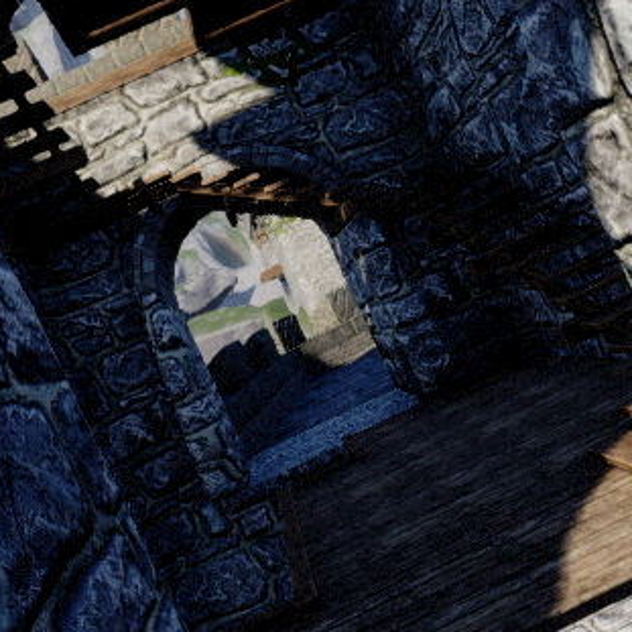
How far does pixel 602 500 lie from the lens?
14.1 ft

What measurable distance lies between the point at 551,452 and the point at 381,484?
178 cm

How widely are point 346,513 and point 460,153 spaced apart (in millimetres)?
4968

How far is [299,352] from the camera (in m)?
18.9

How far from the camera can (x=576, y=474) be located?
4.85 m

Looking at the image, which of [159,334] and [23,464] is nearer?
[23,464]

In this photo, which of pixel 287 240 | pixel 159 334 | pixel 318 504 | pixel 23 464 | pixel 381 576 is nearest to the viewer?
pixel 23 464

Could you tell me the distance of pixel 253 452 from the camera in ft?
36.6

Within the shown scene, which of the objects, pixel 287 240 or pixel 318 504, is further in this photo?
pixel 287 240

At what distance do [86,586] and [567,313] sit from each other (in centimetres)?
683

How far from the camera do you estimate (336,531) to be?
581 cm

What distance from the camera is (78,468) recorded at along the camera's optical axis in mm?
2699

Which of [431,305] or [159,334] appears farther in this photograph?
[431,305]

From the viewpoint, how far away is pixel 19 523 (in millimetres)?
1971

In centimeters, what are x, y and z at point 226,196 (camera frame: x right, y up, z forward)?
(-112, 146, 789)

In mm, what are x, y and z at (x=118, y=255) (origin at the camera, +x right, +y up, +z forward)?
(-2780, 849, 8912)

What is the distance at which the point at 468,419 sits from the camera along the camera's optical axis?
24.5 feet

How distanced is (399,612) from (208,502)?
542 centimetres

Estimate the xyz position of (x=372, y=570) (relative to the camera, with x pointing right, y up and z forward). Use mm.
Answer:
(393, -1841, 4728)

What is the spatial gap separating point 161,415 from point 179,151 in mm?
3706

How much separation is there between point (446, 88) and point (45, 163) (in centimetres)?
486

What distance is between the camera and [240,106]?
9144mm

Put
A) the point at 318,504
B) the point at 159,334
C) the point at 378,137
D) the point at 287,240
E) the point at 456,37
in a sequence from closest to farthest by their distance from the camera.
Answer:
1. the point at 318,504
2. the point at 456,37
3. the point at 159,334
4. the point at 378,137
5. the point at 287,240
